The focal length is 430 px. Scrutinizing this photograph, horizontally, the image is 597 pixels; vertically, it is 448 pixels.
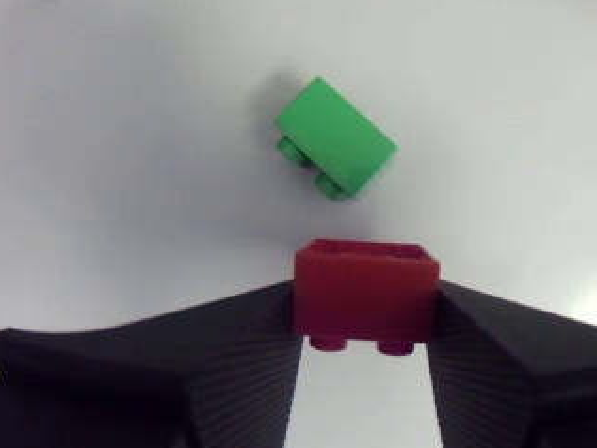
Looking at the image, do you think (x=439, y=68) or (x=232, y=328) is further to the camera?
(x=439, y=68)

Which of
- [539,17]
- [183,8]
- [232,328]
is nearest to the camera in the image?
[232,328]

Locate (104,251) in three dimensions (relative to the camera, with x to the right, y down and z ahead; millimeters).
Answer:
(-82, 13, 168)

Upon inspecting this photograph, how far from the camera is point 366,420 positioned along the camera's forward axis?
0.486ft

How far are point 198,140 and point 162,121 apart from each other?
0.018 m

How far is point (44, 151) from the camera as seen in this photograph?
0.175 meters

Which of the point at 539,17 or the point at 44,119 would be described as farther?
the point at 44,119

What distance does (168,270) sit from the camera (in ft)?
0.530

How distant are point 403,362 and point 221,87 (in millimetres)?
121

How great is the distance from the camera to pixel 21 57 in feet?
0.588

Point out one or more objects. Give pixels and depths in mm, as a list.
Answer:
- darker green brick (334,140): 116 mm
- red brick (364,290): 96 mm

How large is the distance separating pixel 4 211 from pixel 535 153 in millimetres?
241

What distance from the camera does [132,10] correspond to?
0.164 metres

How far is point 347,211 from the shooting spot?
147mm

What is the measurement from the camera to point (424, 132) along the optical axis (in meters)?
0.141

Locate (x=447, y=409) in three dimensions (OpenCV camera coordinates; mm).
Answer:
(30, 41, 82)

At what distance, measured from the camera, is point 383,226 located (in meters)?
0.145

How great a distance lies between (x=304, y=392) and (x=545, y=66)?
5.95 inches
